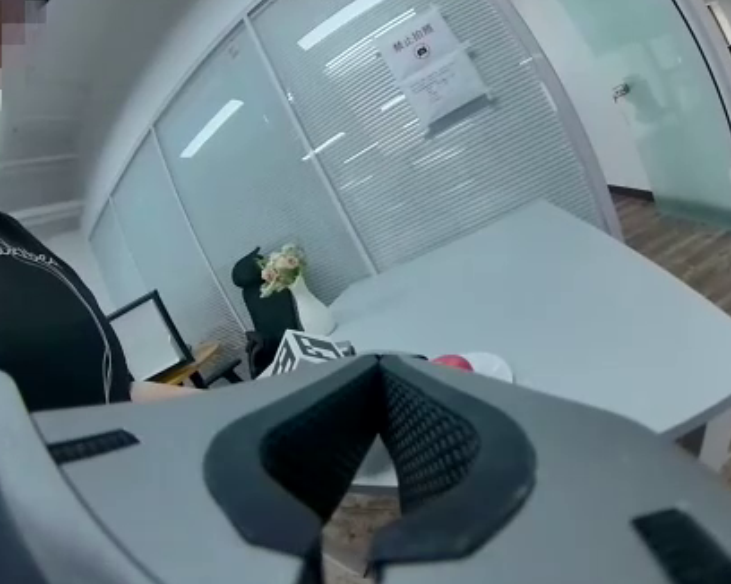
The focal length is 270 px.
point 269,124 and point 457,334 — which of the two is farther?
point 269,124

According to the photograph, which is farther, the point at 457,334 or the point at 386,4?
the point at 386,4

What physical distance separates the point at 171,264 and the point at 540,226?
2.440 m

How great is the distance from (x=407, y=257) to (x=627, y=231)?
200.0 centimetres

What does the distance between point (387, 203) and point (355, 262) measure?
0.350 meters

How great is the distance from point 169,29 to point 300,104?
1.458 m

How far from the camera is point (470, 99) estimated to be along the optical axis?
869 mm

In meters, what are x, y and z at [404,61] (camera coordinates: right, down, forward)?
(0.152, -0.966, 0.874)

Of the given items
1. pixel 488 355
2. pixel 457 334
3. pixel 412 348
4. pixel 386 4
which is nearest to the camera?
pixel 488 355

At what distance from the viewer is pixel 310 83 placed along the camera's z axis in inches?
41.13

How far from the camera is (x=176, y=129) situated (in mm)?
1430

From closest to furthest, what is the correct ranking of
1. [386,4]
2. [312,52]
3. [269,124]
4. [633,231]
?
[386,4]
[312,52]
[269,124]
[633,231]

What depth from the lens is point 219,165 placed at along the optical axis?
1418 millimetres

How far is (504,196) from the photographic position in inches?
39.60

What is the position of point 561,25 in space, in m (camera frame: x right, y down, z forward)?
(1.476, -1.908, 1.082)

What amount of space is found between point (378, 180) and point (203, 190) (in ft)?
3.902

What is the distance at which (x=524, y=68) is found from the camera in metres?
0.742

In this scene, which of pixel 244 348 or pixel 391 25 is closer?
pixel 391 25

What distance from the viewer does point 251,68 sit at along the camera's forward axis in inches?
43.21

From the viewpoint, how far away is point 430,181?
3.548ft

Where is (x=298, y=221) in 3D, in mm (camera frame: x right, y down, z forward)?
(-362, -366, 1387)

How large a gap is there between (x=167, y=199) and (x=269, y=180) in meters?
1.017

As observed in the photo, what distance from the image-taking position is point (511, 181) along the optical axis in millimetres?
969
